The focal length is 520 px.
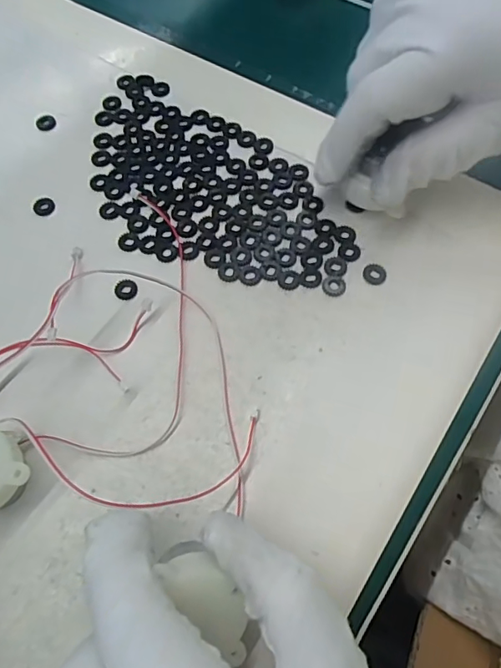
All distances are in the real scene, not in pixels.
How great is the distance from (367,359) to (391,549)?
0.08 meters

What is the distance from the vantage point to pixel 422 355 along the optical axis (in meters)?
0.23

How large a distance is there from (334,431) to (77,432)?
10.7 centimetres

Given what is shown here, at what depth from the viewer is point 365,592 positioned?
190 millimetres

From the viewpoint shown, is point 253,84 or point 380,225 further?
point 253,84

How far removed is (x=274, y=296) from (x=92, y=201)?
0.11m

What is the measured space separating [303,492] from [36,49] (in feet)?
1.03

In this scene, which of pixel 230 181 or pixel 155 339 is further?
pixel 230 181

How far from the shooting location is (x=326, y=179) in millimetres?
247

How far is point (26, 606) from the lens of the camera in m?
0.19

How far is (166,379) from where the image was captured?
0.748ft

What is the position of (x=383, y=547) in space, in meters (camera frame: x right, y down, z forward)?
(0.051, 0.081, 0.198)

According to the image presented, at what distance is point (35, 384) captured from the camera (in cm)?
22.9

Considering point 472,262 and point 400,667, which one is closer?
point 472,262

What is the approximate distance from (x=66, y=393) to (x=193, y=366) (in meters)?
0.06

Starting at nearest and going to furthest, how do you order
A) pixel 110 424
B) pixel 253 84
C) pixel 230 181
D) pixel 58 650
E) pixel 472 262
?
pixel 58 650
pixel 110 424
pixel 472 262
pixel 230 181
pixel 253 84

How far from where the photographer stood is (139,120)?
294mm

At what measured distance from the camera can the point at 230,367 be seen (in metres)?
0.23

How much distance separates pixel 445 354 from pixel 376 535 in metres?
0.08

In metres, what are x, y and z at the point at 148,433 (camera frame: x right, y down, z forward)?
(-0.043, 0.042, 0.218)

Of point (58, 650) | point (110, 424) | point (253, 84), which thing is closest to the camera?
point (58, 650)

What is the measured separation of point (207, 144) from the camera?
0.934 ft

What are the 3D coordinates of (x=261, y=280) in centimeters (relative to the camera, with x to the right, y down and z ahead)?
(0.5, -2.6, 24.7)
